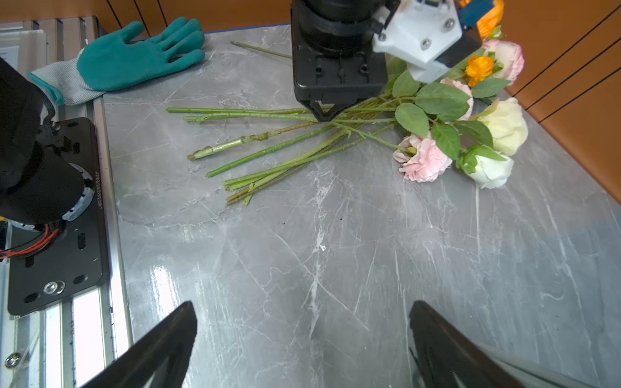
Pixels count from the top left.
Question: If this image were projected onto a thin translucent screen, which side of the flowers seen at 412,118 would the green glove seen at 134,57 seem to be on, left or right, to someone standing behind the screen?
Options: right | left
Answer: right

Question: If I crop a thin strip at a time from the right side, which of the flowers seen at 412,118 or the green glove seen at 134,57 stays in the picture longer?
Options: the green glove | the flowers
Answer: the green glove

